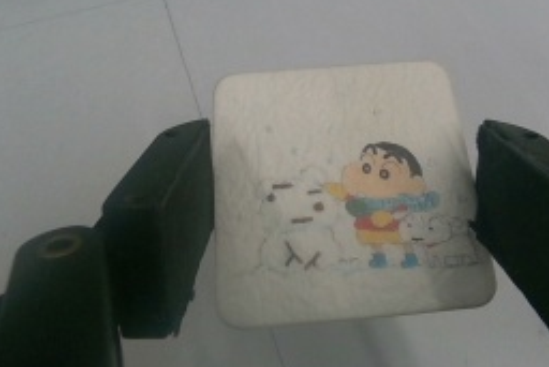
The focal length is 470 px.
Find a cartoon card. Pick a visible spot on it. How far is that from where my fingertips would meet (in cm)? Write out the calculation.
Where the fingertips would meet: at (340, 155), depth: about 11.2 cm
Cartoon card: at (346, 243), depth: about 8.2 cm
Ahead = object depth - fingertip depth = 8.2 - 11.2 = -3.0 cm
Right of the fingertips: about -0.1 cm
Down from the fingertips: about 1.4 cm
Total distance = sqrt(ahead^2 + right^2 + down^2) = sqrt((-3.0)^2 + (-0.1)^2 + 1.4^2) = 3.3 cm
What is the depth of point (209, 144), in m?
0.09
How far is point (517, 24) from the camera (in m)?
0.22
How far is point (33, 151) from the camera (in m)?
0.18
